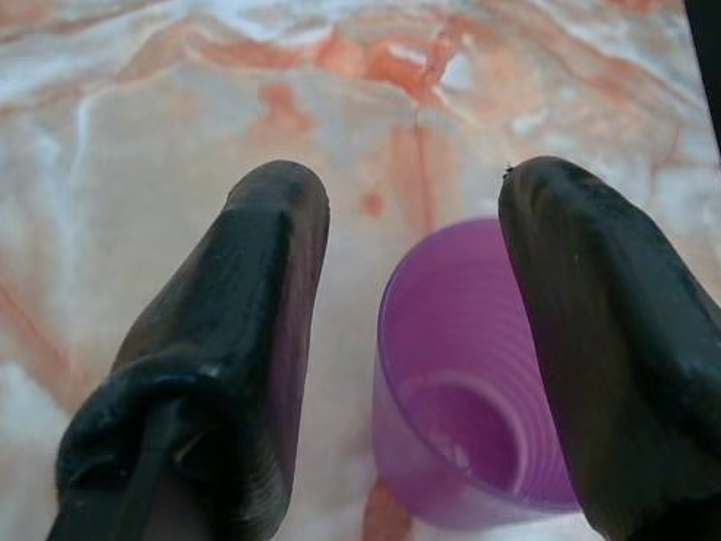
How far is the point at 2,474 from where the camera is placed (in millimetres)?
189

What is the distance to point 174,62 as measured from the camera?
307 mm

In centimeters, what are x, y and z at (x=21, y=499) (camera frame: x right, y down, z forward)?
(-10.1, 6.8, 18.6)

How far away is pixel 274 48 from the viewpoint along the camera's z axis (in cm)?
32.3

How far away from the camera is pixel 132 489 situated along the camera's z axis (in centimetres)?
6.4

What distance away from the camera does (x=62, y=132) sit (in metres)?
0.270

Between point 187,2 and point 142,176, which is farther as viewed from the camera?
point 187,2

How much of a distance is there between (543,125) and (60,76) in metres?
0.248

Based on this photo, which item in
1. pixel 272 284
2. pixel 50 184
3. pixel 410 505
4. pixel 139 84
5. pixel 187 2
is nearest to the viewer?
pixel 272 284

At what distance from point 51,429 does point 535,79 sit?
29.8cm

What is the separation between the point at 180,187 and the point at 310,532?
15.1 centimetres

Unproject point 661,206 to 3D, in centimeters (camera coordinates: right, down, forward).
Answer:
(15.5, -3.3, 29.4)

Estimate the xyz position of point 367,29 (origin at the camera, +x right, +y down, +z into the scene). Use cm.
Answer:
(0.4, -14.4, 34.7)

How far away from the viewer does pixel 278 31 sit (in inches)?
13.14

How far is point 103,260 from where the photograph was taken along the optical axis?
235 mm

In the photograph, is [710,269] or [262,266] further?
[710,269]

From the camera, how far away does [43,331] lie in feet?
0.708

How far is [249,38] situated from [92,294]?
17.4 cm

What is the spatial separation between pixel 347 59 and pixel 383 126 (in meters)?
0.056

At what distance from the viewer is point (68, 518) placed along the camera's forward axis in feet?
0.211

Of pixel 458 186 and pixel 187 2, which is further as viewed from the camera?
pixel 187 2

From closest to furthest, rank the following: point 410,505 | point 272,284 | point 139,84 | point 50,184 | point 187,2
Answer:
point 272,284, point 410,505, point 50,184, point 139,84, point 187,2

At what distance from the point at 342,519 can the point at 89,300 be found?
0.121 metres
